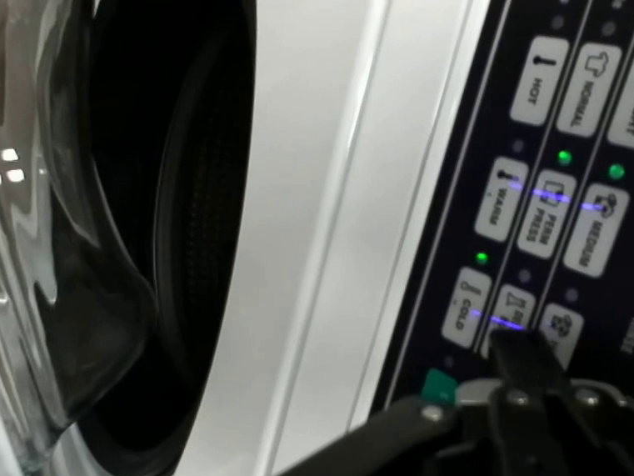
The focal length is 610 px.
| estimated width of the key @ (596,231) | 0.011 meters |
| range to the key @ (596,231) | 0.162 meters |
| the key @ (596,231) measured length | 0.024 meters |
